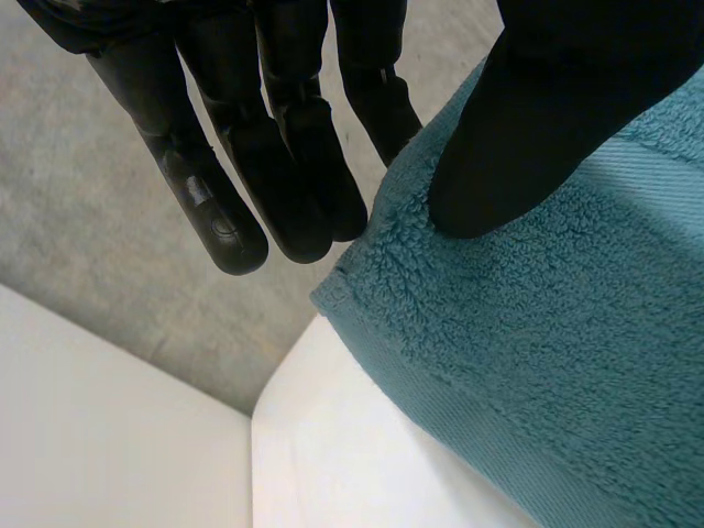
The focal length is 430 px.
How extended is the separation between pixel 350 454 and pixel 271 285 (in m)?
0.25

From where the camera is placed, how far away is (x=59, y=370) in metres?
0.41

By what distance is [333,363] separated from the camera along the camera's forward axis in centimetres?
44.2

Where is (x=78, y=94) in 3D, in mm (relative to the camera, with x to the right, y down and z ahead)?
(-286, -181, 445)

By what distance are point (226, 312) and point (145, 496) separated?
0.23 m

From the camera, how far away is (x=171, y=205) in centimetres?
48.9

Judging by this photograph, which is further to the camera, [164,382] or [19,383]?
[164,382]

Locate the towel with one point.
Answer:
(551, 364)

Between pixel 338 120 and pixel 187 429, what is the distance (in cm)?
38.3

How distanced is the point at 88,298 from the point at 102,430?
0.18 meters

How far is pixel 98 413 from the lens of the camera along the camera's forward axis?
1.281 feet

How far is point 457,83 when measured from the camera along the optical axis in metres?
0.54

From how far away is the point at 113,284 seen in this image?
1.614ft

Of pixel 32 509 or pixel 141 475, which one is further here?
pixel 141 475

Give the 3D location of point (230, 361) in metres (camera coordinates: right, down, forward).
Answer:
(-0.154, 0.118, 0.542)

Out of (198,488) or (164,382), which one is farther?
(164,382)

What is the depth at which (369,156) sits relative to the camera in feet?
1.74

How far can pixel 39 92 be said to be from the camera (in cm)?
43.8
